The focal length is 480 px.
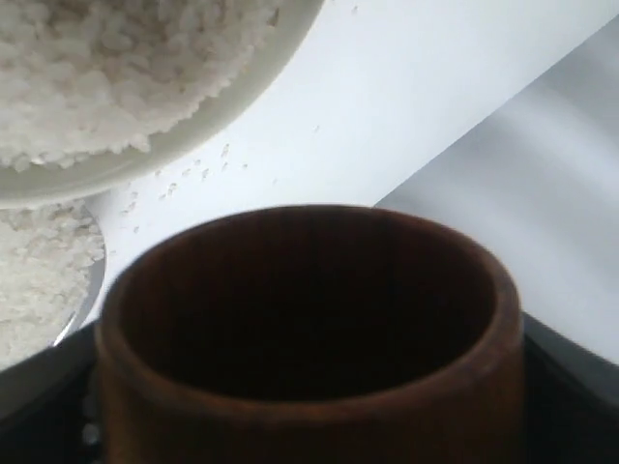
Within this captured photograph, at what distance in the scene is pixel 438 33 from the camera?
0.323 metres

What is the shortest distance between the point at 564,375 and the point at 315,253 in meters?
0.061

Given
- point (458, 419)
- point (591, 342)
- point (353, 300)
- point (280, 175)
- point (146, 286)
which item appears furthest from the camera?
point (591, 342)

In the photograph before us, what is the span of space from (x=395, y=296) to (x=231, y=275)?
40mm

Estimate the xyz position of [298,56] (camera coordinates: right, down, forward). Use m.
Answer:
(-0.005, -0.080, 0.245)

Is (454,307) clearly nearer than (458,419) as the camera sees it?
No

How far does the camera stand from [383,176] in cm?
49.4

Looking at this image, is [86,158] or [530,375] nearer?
[530,375]

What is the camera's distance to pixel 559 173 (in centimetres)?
62.5

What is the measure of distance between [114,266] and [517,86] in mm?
485

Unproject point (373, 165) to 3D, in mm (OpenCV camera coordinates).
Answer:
(61, -45, 448)

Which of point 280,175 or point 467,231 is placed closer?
point 280,175

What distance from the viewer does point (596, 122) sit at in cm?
63.0

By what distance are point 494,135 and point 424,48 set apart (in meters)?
0.370

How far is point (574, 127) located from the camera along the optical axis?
634 millimetres

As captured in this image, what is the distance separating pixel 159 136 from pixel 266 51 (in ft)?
0.135

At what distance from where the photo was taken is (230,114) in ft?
0.495

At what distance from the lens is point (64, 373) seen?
7.8 cm

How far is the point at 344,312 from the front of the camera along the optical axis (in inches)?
4.83

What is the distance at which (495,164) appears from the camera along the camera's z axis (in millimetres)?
645

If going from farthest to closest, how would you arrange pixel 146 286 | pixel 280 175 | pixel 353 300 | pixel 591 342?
pixel 591 342 > pixel 280 175 > pixel 353 300 > pixel 146 286

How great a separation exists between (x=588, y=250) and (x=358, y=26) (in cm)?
48.7

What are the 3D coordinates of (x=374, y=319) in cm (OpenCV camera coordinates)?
(1.7, 2.7, 12.1)
